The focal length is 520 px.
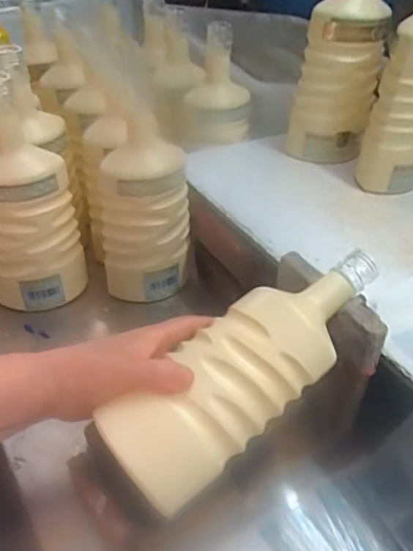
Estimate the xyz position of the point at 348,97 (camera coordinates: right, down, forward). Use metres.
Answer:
(0.172, -0.211, 0.637)

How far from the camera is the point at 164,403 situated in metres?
0.359

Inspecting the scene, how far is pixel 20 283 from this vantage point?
0.588m

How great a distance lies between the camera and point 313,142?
66.7cm

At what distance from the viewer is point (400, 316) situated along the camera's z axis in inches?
17.52

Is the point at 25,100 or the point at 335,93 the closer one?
the point at 25,100

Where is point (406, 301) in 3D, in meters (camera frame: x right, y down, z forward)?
(0.179, 0.025, 0.456)

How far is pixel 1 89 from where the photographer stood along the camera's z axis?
48.3cm

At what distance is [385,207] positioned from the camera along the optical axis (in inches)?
24.04

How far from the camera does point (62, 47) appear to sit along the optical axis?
729 millimetres

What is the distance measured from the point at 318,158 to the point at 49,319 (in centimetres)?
39.6

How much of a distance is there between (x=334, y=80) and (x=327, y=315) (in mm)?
339

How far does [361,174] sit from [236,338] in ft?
1.124

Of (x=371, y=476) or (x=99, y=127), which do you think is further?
(x=99, y=127)

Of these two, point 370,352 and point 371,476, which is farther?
point 371,476

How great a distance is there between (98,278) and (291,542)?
424mm

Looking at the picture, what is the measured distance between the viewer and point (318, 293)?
0.420m

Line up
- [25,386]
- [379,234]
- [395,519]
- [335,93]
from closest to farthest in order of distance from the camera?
[25,386] → [395,519] → [379,234] → [335,93]

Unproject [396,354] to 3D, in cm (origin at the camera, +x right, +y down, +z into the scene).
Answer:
(15.3, 6.5, 40.9)

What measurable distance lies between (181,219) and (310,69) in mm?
232

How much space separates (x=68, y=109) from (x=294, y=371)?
18.26 inches

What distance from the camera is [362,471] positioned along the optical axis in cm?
45.4

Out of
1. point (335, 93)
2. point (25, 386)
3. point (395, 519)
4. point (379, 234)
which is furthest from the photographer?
point (335, 93)
